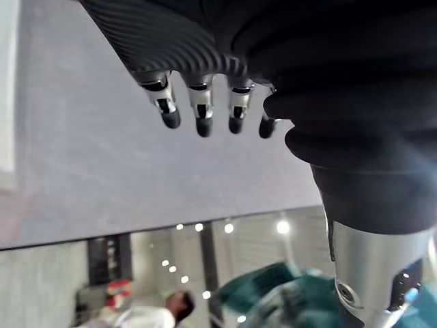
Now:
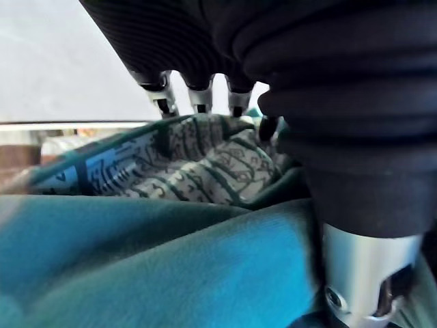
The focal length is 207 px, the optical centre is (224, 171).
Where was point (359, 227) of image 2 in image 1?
on the gripper
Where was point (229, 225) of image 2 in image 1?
out of view
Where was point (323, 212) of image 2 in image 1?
on the gripper
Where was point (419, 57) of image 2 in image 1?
on the gripper
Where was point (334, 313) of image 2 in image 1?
on the gripper
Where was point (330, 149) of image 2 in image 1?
on the gripper
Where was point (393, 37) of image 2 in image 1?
on the gripper
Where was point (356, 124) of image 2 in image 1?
on the gripper
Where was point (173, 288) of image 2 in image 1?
out of view
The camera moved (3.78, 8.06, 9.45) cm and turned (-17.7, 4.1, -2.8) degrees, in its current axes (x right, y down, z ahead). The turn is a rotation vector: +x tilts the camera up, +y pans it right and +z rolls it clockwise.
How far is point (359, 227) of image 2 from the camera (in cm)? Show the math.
Same point in image 1: it moves with the camera, so can't triangulate
Estimated depth ≈ 6.3 cm
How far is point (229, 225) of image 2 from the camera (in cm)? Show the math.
Same point in image 1: out of view, so can't triangulate
Estimated depth ≈ 7.3 cm
